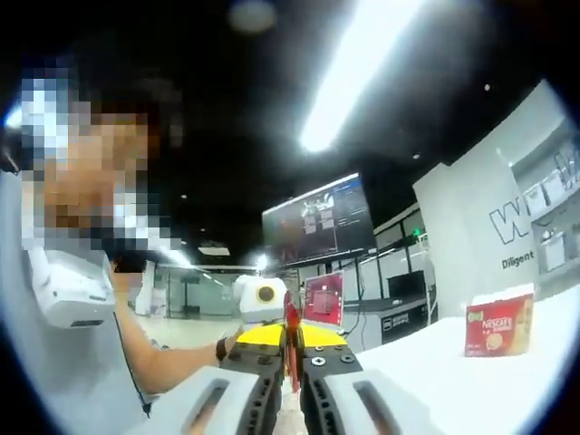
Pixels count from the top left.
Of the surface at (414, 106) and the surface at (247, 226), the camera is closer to the surface at (414, 106).
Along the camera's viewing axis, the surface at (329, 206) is 0.84m out.
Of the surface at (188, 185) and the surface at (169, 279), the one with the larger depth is the surface at (169, 279).
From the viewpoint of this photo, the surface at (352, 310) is 2.64m away.
